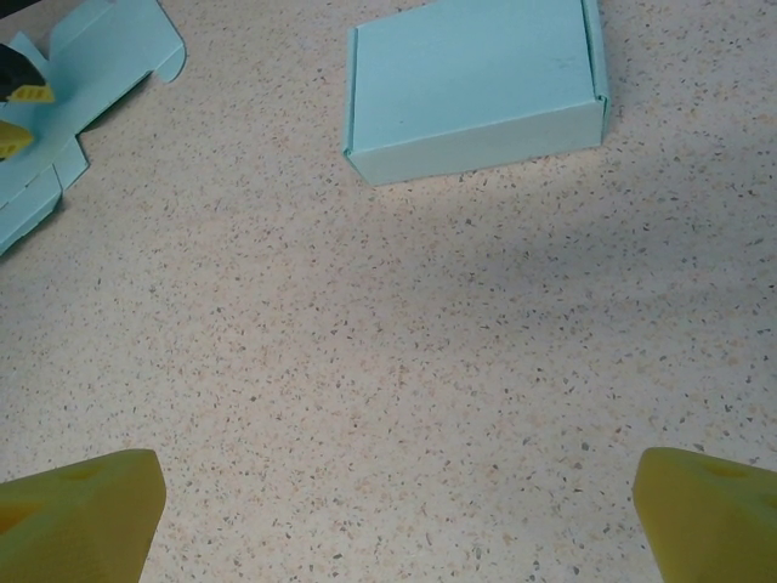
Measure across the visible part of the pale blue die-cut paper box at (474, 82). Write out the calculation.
Real span ≈ 15.3 cm
Edge pixels: (346, 102), (604, 62)
Span in pixels = √((604 − 346)² + (102 − 62)²) = 261 px
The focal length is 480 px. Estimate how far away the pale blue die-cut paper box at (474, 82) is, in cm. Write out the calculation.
Depth = focal length × real span / span in pixels = 480 × 15.3 / 261 = 28.1 cm
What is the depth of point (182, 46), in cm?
45.6
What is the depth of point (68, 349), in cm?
39.1
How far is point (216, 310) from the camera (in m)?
0.348
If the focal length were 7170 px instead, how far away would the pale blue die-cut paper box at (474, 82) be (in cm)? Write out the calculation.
Depth = focal length × real span / span in pixels = 7170 × 15.3 / 261 = 420.3 cm
